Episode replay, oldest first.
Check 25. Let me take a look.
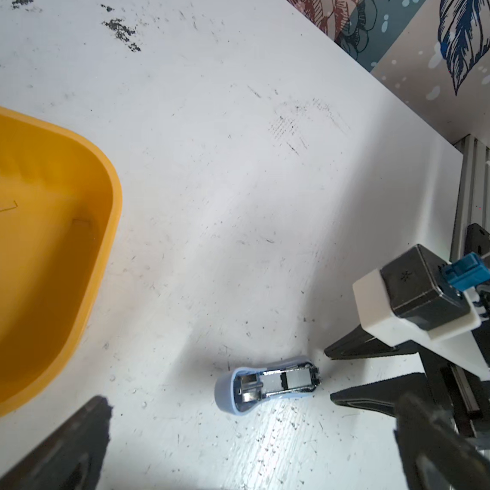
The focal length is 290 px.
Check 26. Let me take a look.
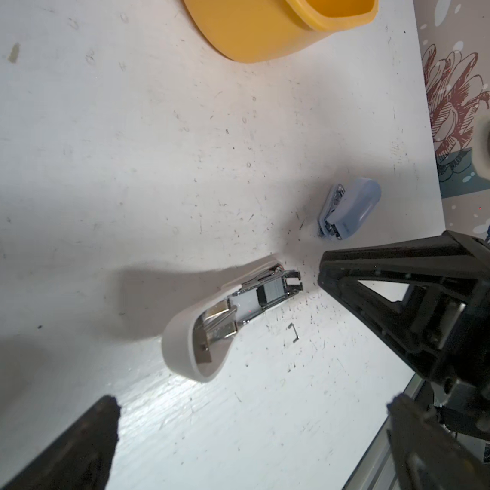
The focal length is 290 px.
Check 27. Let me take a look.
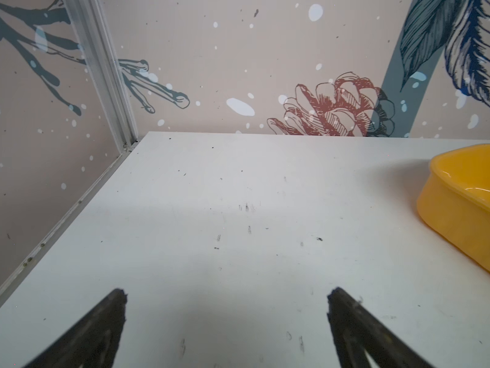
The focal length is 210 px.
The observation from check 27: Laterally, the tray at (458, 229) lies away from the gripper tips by 25.1 cm to the right.
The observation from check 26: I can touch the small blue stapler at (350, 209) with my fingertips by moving 8.2 cm to the right, 0.4 cm up and 16.0 cm forward.
